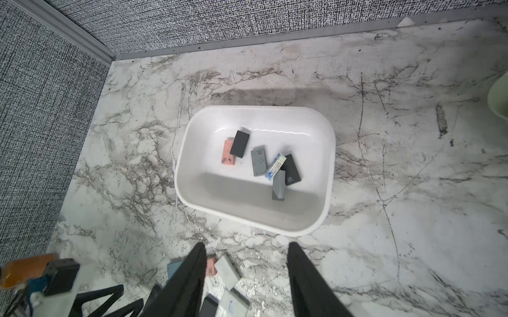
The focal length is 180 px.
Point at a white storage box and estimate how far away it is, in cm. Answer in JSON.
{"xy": [331, 164], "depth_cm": 22.5}
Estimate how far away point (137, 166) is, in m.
0.44
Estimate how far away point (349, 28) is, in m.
0.32
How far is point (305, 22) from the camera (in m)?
0.33
